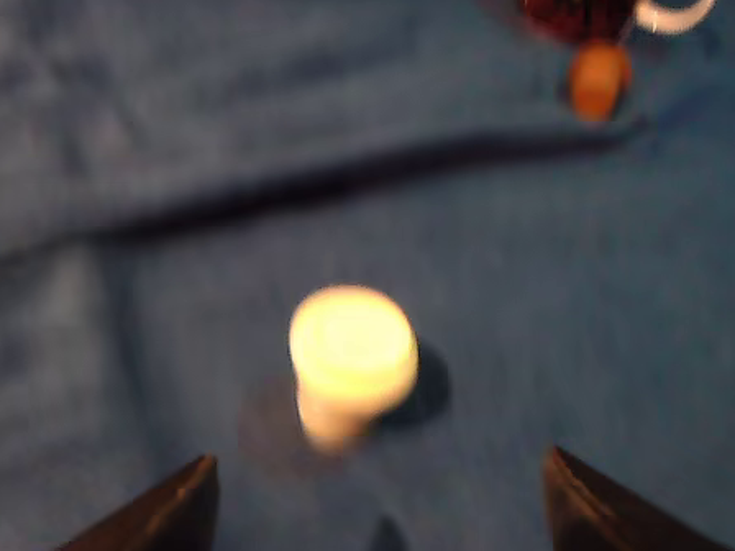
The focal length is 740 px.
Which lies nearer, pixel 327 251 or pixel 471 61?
pixel 327 251

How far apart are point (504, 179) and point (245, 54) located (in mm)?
133

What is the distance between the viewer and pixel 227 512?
203 mm

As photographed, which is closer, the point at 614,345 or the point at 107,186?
the point at 107,186

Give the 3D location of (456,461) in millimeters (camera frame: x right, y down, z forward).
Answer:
(28, 59, 230)

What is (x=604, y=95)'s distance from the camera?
36.9 centimetres

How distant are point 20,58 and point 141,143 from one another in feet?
0.21

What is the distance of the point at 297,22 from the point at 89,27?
0.10m

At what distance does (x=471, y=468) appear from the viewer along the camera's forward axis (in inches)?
9.05

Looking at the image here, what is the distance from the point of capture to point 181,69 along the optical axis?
0.33 metres

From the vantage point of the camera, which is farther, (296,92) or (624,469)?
(296,92)

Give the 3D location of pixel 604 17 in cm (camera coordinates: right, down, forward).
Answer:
(13.1, -14.3, 42.5)

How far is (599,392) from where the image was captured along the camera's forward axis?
26.3 centimetres

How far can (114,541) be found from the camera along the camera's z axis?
0.305ft

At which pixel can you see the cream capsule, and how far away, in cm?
(350, 363), 19.7 cm

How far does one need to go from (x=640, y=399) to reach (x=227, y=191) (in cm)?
16.6

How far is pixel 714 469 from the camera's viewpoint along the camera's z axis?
0.25 meters

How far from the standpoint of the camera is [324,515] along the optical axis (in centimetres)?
20.9
